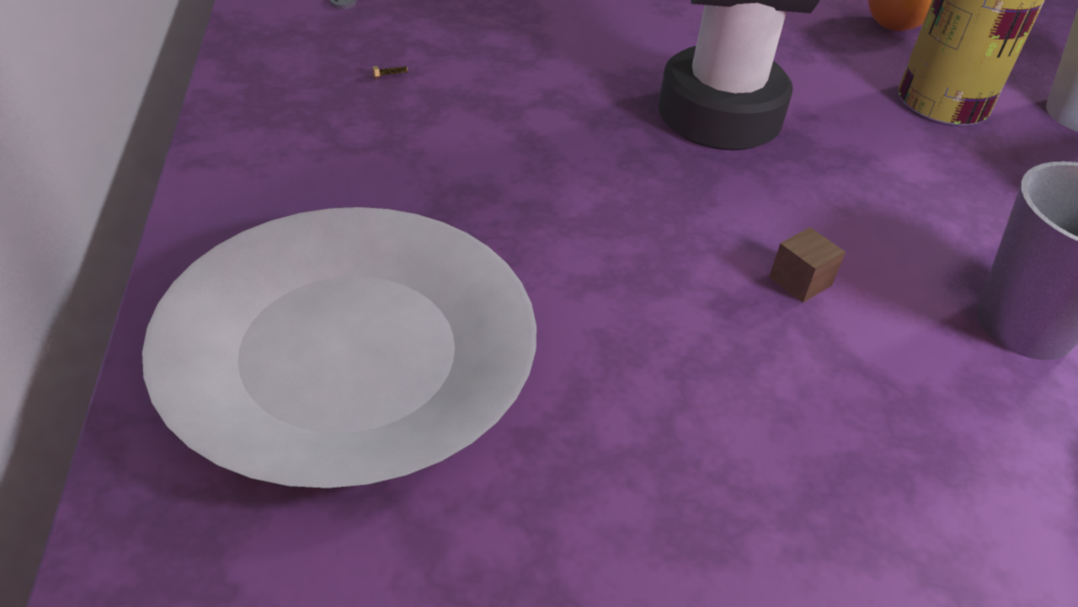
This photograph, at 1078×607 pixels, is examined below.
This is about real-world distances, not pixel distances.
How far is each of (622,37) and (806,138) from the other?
0.173 meters

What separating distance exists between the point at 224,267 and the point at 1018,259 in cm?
40.3

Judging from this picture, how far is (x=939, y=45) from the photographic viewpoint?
0.620 meters

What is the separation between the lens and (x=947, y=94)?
632mm

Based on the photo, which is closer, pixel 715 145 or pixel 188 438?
pixel 188 438

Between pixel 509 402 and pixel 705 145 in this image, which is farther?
pixel 705 145

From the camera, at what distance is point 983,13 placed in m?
0.590

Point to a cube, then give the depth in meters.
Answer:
[806, 264], 0.494 meters

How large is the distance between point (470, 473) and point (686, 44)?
0.433m

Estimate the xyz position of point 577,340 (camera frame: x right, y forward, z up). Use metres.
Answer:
(0.020, 0.475, -0.019)

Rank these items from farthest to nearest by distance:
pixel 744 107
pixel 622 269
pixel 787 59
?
pixel 787 59 > pixel 744 107 > pixel 622 269

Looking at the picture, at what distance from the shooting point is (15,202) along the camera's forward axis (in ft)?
1.428

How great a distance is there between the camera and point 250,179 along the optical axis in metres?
0.552

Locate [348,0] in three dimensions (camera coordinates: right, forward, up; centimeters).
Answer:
(-14.9, 71.6, 23.6)

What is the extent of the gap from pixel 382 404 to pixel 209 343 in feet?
0.299

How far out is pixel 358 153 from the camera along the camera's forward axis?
0.578 meters

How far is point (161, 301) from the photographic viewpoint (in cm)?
44.7

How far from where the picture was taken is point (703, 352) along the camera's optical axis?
475 mm
